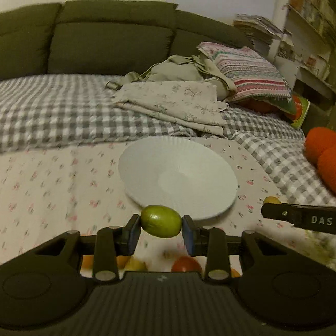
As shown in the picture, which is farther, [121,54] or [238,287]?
[121,54]

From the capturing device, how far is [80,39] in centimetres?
66.9

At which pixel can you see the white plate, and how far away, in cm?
(177,160), 39.4 cm

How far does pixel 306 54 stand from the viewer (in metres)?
1.382

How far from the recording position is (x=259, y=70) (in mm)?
623

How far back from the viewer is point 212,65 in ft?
2.184

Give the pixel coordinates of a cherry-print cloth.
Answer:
[35,186]

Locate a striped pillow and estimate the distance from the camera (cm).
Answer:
[246, 70], 61.6 cm

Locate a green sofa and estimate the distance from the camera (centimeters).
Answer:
(87, 44), 68.3 centimeters

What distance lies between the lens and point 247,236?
0.090 metres

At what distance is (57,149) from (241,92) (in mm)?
594

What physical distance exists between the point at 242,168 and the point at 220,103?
0.291 meters

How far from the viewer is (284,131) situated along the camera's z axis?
64.9cm

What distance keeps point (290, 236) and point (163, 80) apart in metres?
0.620

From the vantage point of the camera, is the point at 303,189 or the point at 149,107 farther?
the point at 149,107

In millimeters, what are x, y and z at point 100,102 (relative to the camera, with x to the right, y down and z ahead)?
(-177, -175, 466)

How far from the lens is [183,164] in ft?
1.284

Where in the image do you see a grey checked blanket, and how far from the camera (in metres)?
[35,113], 0.362 metres

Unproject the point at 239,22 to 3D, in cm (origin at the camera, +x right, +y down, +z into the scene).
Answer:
(49.3, -99.1, 96.9)

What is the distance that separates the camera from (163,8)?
73.3 cm

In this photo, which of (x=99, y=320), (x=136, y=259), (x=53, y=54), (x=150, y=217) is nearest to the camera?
(x=99, y=320)

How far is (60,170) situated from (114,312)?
340mm

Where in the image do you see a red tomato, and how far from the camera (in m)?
(186, 264), 0.208 m
